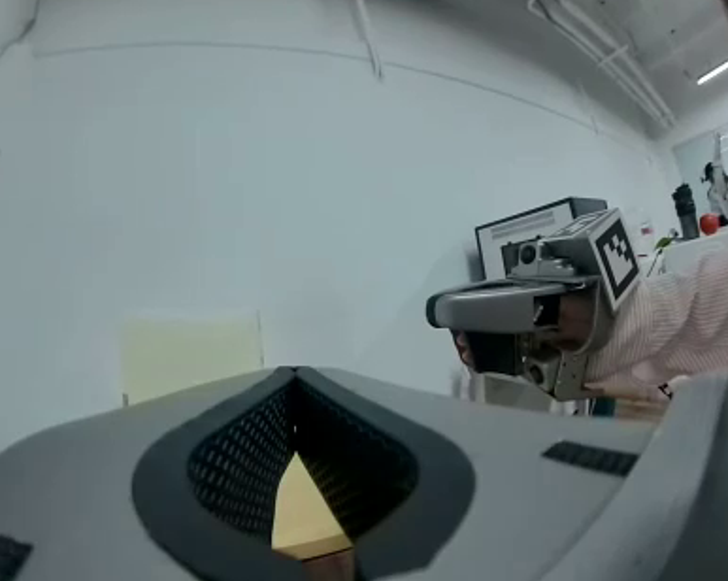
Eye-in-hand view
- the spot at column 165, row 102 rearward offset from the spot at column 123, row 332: 38.5 centimeters
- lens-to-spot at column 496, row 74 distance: 166.9 centimeters
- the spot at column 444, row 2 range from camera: 158.0 centimeters
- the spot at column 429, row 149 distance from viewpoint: 128.9 centimeters
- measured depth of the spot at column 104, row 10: 56.1 centimeters
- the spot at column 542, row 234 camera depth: 95.9 centimeters
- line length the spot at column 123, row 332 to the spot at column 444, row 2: 285.8 centimeters
